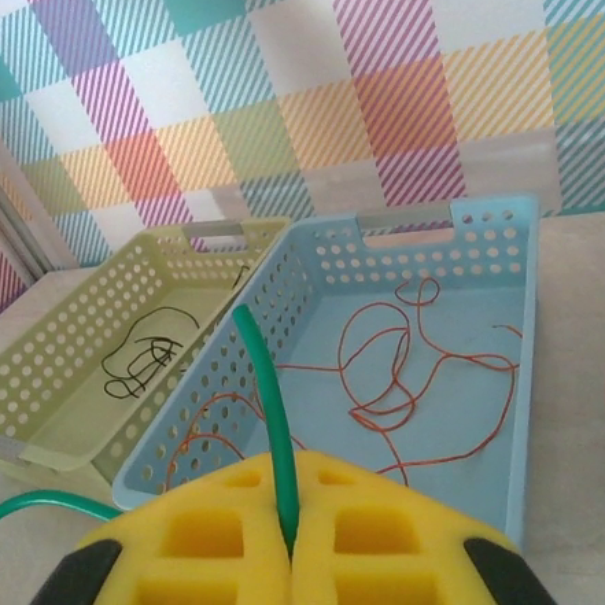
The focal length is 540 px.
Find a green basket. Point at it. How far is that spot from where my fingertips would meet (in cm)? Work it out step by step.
Where the fingertips would meet: pixel (290, 481), depth ≈ 9.3 cm
Green basket: pixel (61, 406), depth ≈ 52.0 cm
Ahead = object depth − fingertip depth = 52.0 − 9.3 = 42.7 cm
Right of the fingertips ≈ -21.5 cm
Down from the fingertips ≈ 9.0 cm
Total distance = √(ahead² + right² + down²) = √(42.7² + (-21.5)² + 9.0²) = 48.6 cm
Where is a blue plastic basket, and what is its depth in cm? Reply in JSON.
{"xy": [329, 268], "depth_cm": 50.0}
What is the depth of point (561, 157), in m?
0.507
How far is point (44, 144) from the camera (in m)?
0.743
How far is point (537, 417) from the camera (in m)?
0.337
